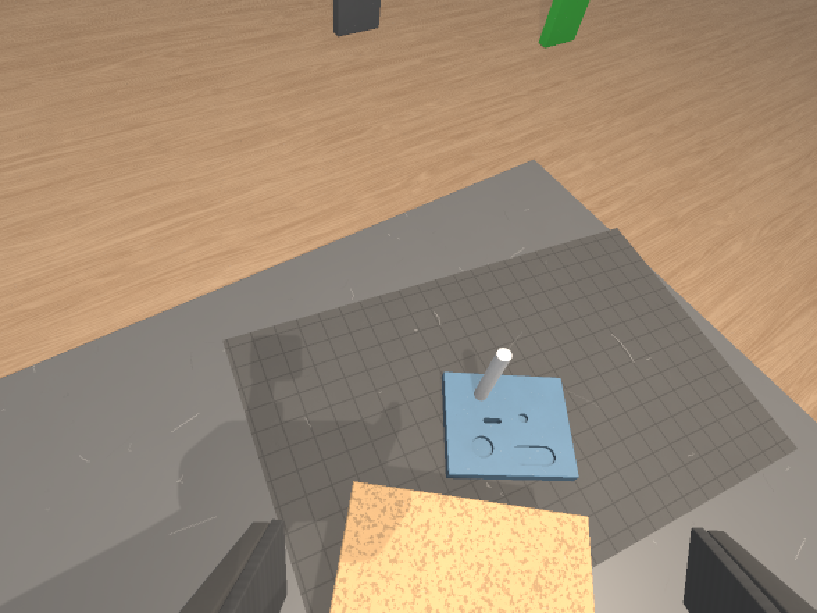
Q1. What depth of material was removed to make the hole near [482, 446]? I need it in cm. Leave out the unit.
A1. 0.5

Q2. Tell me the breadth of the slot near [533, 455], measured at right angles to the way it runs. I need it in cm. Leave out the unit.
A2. 1.7

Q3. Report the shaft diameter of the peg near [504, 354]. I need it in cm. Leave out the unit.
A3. 1.2

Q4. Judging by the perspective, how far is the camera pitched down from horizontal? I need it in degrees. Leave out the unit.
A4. 55

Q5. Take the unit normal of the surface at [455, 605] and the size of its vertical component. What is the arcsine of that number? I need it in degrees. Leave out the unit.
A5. 90

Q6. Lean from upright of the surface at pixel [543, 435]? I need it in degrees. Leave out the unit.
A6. 90

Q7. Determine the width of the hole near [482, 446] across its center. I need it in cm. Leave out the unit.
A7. 1.8

